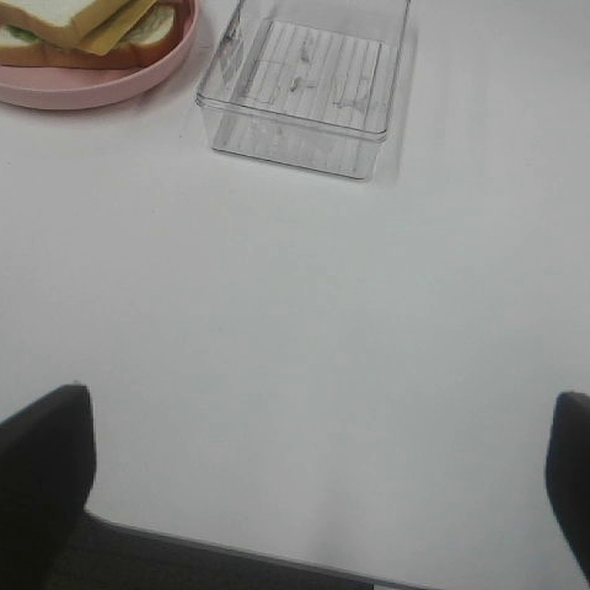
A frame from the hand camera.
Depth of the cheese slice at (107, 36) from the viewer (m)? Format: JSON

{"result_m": 0.463}

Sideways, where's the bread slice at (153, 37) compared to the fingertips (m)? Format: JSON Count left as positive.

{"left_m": 0.125}

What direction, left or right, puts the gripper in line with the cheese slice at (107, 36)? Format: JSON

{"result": "left"}

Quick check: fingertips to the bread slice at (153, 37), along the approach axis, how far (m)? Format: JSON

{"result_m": 0.411}

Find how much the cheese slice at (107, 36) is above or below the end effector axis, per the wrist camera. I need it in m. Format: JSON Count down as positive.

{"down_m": -0.072}

